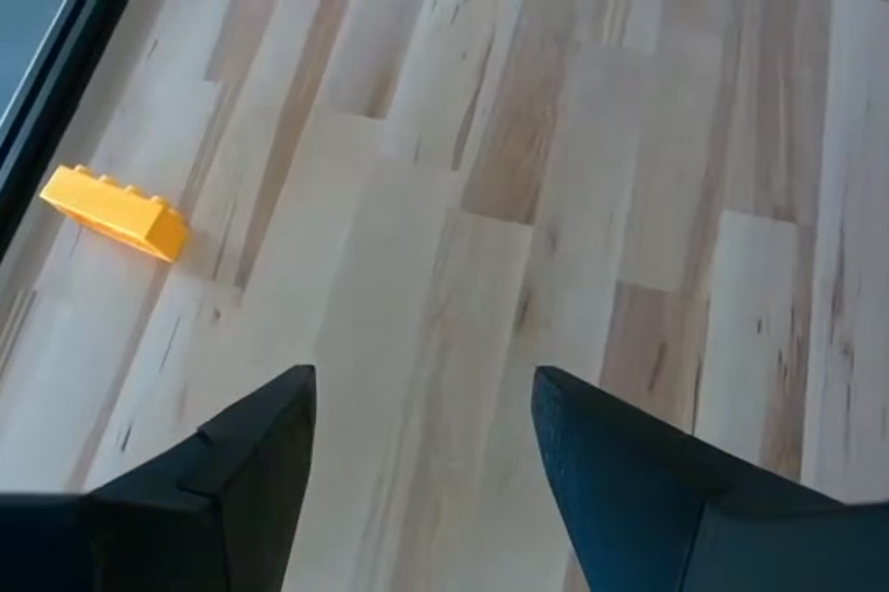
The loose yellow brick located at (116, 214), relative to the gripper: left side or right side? In the photo, the loose yellow brick located at (116, 214) is found to the left of the gripper.
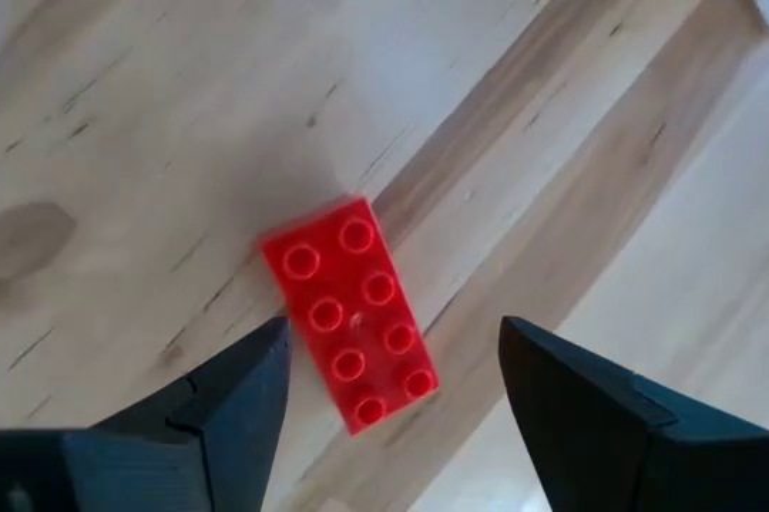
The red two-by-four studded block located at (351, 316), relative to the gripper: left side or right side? In the photo, the red two-by-four studded block located at (351, 316) is found to the left of the gripper.
